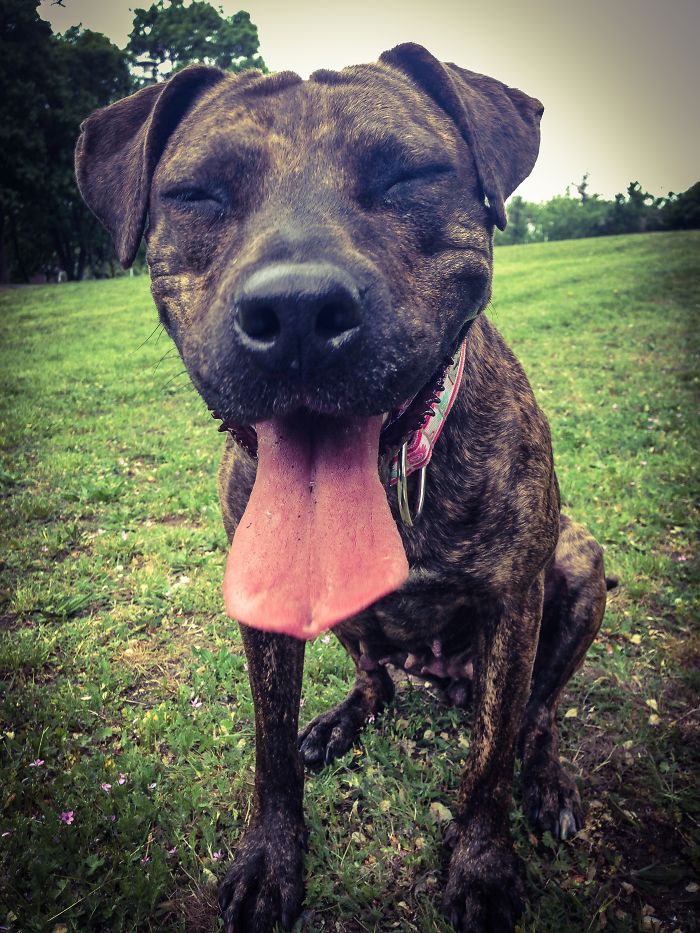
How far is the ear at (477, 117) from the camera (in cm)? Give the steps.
Opposite edges: (382, 54), (504, 229)
Physical size ≈ 10.4 cm
Size in pixels = √((504 − 382)² + (229 − 54)²) = 213 px
Focal length ≈ 890 px
Depth = focal length × physical size / size in pixels = 890 × 10.4 / 213 = 43.5 cm
